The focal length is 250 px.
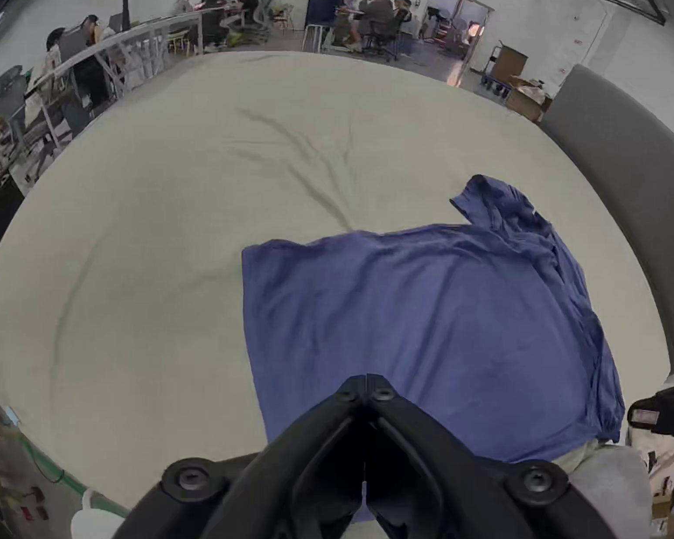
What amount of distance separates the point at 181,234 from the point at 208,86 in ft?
1.955

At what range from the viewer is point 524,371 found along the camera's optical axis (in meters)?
0.231

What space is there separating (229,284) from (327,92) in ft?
1.926

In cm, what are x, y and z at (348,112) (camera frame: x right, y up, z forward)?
(2.0, 36.6, 50.7)

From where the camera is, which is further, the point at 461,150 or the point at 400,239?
the point at 461,150

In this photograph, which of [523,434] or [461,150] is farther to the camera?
[461,150]

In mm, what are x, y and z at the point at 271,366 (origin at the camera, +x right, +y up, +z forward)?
(-61, -89, 216)

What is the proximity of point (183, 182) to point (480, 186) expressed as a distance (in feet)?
1.667

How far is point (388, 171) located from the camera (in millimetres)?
398

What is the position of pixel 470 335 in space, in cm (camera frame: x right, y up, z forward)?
(15.3, -7.7, 25.4)

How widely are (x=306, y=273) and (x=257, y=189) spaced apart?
15.6 centimetres

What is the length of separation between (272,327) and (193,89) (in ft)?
2.480

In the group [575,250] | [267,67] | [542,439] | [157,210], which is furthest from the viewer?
[267,67]

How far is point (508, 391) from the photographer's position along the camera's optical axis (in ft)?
0.716

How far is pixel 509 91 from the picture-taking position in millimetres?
3383

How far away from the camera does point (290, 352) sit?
8.83 inches

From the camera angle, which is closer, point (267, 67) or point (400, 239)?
point (400, 239)

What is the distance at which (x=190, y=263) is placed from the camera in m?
0.263

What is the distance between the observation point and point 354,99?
565 mm

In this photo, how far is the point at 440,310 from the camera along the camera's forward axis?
0.268 meters

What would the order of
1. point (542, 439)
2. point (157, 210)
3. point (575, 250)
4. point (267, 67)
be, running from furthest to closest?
point (267, 67) > point (575, 250) > point (157, 210) > point (542, 439)

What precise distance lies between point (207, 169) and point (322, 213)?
21.0 cm

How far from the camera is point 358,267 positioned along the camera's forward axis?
0.936 feet
